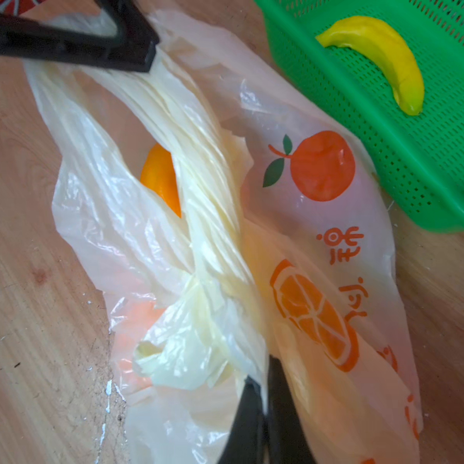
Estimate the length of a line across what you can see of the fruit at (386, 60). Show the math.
Physical span ≈ 13.6 cm
Edge pixels: (337, 20), (424, 91)
Span in the image = √((424 - 337)² + (91 - 20)²) = 112 px
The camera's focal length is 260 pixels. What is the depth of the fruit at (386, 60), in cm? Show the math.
Distance from the camera = focal length · physical span / span in the image = 260 · 13.6 / 112 = 31.6 cm
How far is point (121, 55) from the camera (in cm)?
10.2
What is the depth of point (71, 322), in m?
0.243
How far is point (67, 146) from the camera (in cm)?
11.4
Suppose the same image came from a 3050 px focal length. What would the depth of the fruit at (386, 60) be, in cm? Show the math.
Distance from the camera = focal length · physical span / span in the image = 3050 · 13.6 / 112 = 370.4 cm
